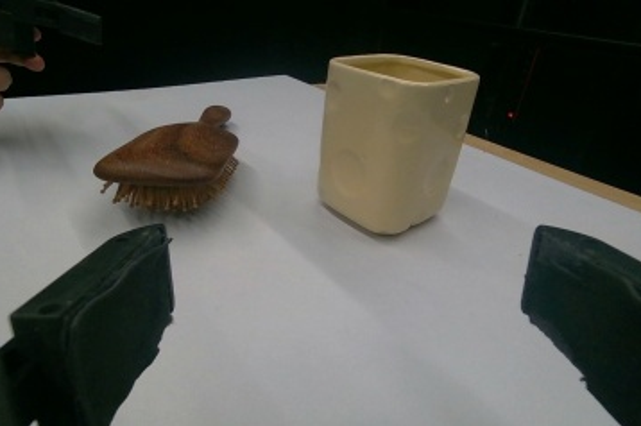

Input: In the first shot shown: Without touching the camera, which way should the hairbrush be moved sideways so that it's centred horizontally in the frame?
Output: Right.
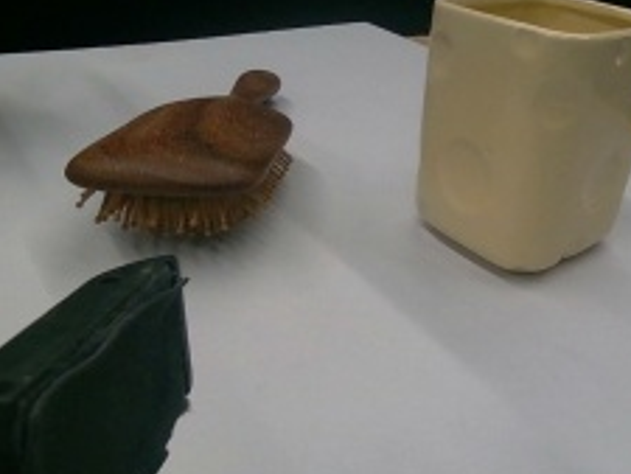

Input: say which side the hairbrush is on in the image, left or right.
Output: Left.
